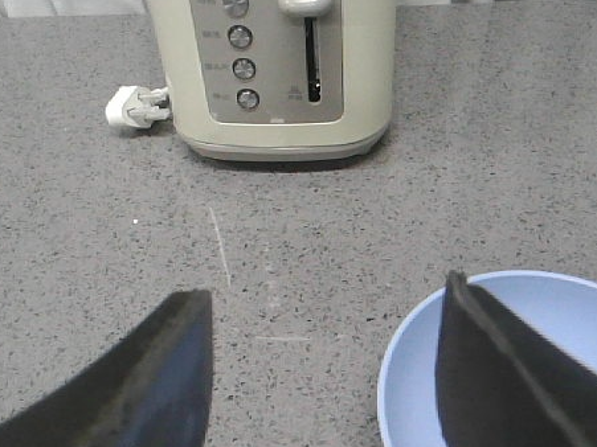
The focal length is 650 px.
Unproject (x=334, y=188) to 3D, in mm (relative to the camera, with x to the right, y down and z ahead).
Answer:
(23, -23, 422)

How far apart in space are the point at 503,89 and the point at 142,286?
0.309 metres

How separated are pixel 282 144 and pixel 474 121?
15.2 cm

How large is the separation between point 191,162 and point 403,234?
158 millimetres

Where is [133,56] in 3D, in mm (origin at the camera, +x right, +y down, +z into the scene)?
(-144, -146, 566)

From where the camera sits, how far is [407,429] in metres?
0.263

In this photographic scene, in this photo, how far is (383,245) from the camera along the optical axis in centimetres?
38.3

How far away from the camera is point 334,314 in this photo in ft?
1.144

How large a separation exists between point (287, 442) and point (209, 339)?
0.663 feet

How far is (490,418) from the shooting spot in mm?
95

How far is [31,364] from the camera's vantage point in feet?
1.111

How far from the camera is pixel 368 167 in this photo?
17.15 inches

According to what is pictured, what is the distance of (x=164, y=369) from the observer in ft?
0.299

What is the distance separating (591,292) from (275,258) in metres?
0.172

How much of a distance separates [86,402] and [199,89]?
330mm

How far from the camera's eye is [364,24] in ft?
1.173

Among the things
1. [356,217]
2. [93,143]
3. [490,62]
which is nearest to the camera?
[356,217]

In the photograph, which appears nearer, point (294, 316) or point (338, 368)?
point (338, 368)

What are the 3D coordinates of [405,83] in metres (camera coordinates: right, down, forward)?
(0.085, -0.111, 0.507)

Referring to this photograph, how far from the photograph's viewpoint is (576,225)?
38.4 centimetres

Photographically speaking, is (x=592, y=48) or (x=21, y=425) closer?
(x=21, y=425)

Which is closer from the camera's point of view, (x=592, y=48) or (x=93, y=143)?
(x=93, y=143)

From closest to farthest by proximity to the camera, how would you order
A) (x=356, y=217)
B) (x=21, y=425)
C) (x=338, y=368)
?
1. (x=21, y=425)
2. (x=338, y=368)
3. (x=356, y=217)
